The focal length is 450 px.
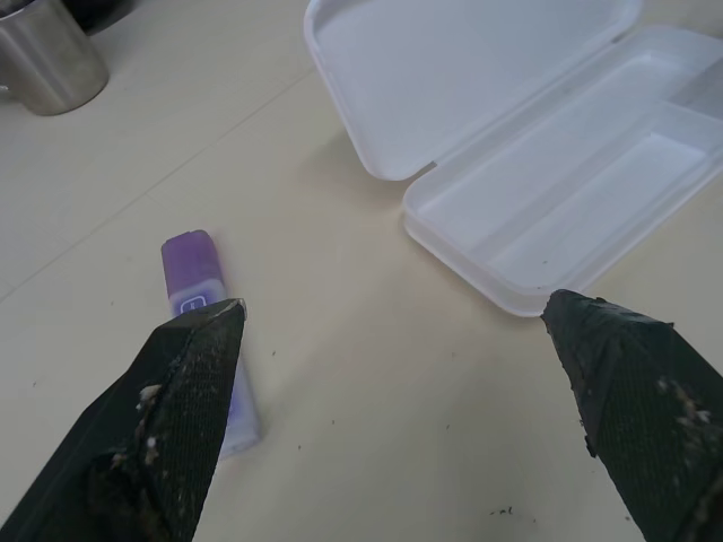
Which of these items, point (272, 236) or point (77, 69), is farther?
point (77, 69)

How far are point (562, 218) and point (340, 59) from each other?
12.6 cm

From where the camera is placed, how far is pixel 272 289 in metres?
0.222

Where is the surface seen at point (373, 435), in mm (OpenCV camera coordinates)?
(5, 64, 174)

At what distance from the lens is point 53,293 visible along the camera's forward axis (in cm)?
25.0

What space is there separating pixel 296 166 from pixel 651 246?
191 mm

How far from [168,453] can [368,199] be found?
0.192m

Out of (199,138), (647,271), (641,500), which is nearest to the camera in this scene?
(641,500)

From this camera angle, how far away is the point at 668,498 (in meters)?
0.064

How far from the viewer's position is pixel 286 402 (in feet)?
0.620

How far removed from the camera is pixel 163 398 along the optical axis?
0.207 ft

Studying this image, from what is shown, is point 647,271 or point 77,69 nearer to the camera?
point 647,271

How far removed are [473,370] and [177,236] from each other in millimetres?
162

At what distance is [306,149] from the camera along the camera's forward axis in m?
0.278

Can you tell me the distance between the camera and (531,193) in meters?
0.224

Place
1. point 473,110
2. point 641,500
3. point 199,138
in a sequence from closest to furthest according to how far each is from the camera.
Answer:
point 641,500, point 473,110, point 199,138

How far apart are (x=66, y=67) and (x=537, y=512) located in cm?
43.7

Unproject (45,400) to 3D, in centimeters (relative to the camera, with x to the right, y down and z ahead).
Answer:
(-14.9, 6.1, 20.9)

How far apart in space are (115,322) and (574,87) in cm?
28.0

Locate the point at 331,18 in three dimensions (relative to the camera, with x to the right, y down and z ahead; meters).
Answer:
(-0.012, -0.104, 0.182)

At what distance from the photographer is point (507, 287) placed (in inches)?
7.81

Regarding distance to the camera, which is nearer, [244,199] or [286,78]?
[244,199]

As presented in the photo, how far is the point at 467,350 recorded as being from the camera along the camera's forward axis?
0.611ft
